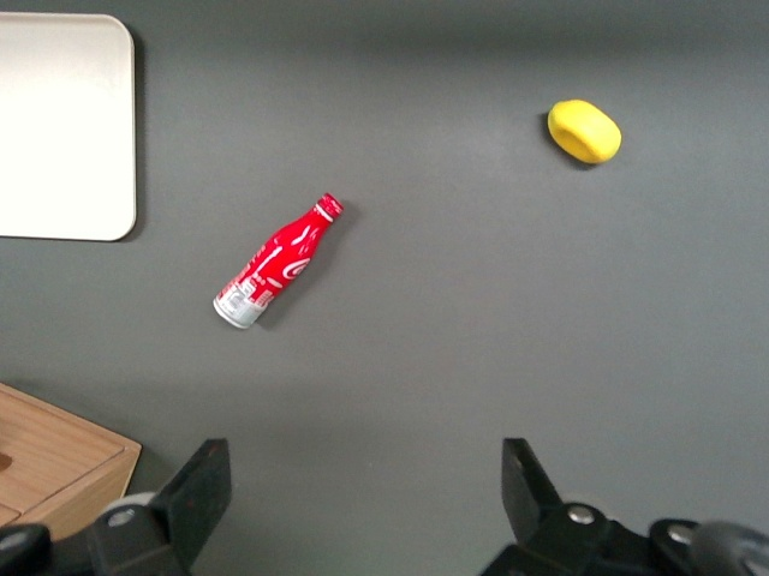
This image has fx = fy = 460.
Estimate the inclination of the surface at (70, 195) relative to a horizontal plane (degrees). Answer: 0
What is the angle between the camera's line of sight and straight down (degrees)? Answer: 6
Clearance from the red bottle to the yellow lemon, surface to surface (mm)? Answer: 252
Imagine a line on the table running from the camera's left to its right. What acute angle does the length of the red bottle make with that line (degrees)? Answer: 47
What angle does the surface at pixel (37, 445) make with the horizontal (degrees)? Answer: 77
